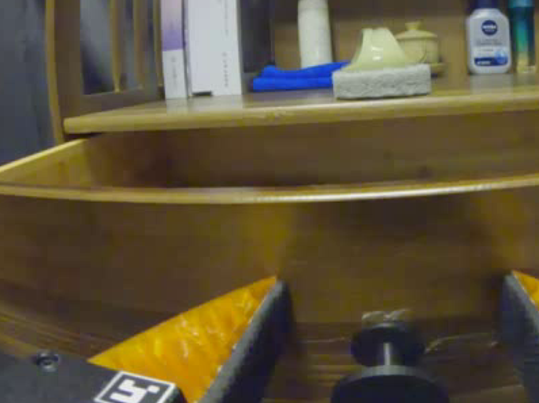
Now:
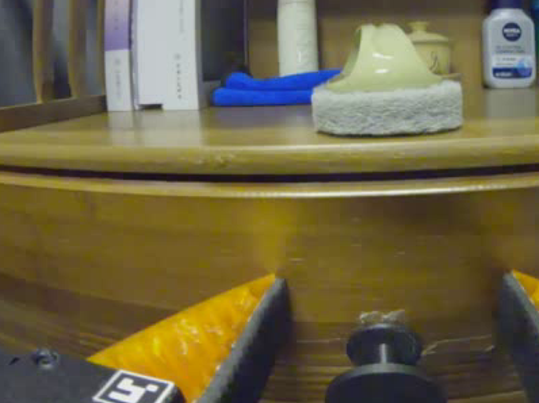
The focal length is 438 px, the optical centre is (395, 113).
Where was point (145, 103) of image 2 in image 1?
[197, 91]
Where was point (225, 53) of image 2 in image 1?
[259, 50]
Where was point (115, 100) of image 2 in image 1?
[172, 90]
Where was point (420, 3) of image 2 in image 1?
[414, 6]
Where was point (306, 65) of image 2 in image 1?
[323, 59]
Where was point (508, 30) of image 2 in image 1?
[486, 26]
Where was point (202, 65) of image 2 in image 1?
[243, 60]
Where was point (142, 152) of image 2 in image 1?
[225, 111]
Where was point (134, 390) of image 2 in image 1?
on the gripper
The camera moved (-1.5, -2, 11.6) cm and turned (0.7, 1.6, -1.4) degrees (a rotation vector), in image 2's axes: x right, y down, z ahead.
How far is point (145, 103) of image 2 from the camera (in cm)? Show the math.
Match in image 1: (197, 91)
Lens distortion: too large to triangulate
Estimated depth ≈ 35.3 cm
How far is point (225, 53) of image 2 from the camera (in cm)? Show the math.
Match in image 1: (259, 50)
Lens distortion: too large to triangulate
Estimated depth ≈ 42.5 cm
